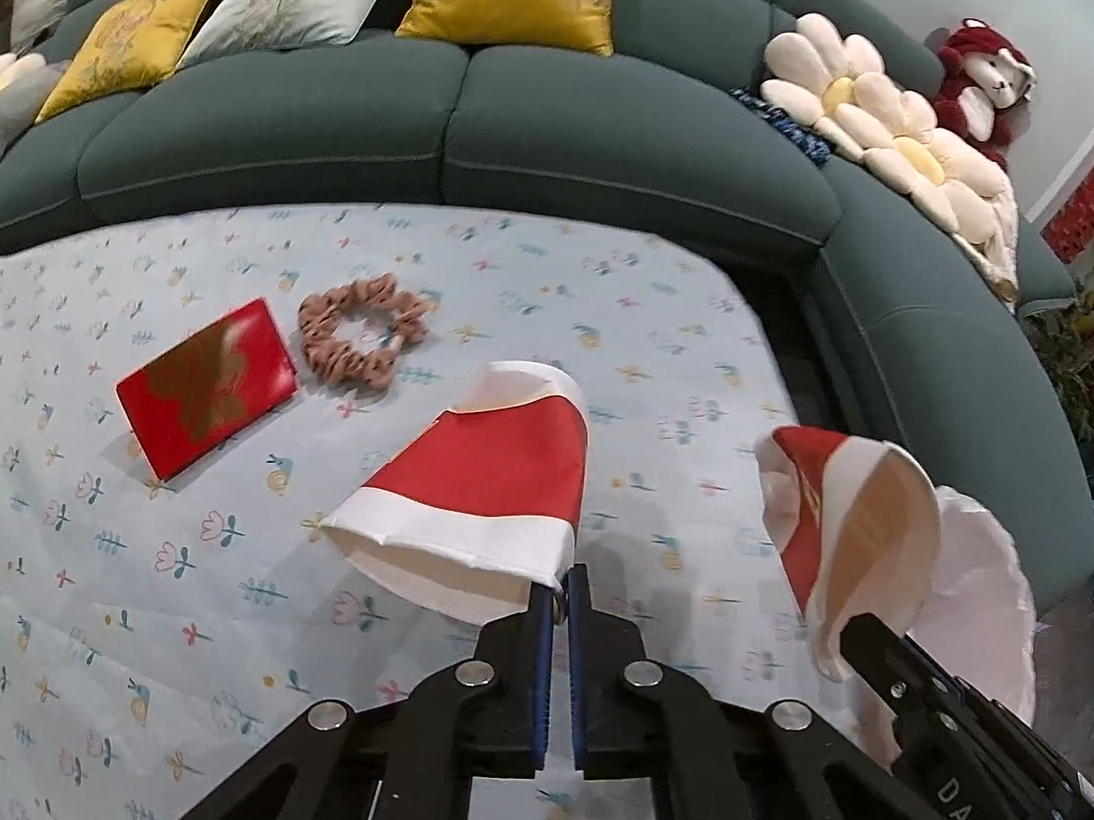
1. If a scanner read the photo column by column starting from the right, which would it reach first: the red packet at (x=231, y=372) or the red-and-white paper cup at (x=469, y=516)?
The red-and-white paper cup.
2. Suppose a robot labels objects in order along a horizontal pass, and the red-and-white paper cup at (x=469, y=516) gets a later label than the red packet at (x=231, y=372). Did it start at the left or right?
Left.
